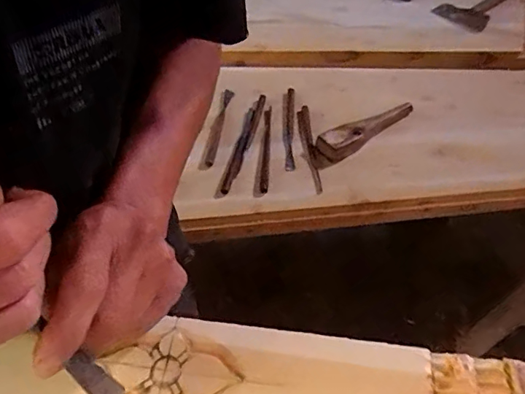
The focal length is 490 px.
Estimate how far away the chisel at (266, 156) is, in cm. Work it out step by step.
Edges: (269, 106), (262, 194)
Real size ≈ 19.4 cm
Apparent size = sqrt((269 - 262)^2 + (194 - 106)^2) = 88 px
Depth = focal length * real size / apparent size = 490 * 19.4 / 88 = 108.0 cm
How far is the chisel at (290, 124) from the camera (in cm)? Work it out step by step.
Edges: (289, 88), (289, 171)
Real size ≈ 19.1 cm
Apparent size = 171 - 88 = 83 px
Depth = focal length * real size / apparent size = 490 * 19.1 / 83 = 112.8 cm
